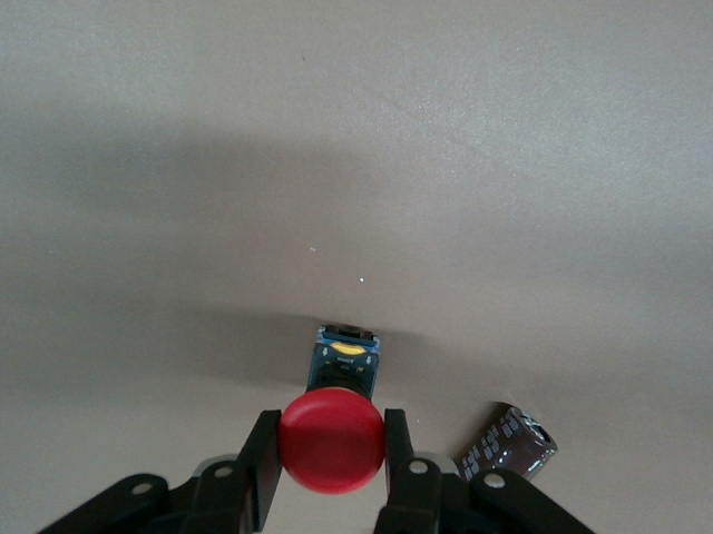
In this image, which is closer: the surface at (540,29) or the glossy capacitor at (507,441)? the surface at (540,29)
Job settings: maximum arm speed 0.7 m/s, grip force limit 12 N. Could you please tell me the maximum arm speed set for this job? 0.7 m/s
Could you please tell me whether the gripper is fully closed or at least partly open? The gripper is partly open, with its jaws on either side of a round red object.
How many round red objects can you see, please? Just one.
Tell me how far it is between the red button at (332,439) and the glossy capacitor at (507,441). 11.4 centimeters
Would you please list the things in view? There is a round red object, a small dark blue item with a yellow mark, a dark cylinder with pale markings, and a black gripper on a plain greyish surface.
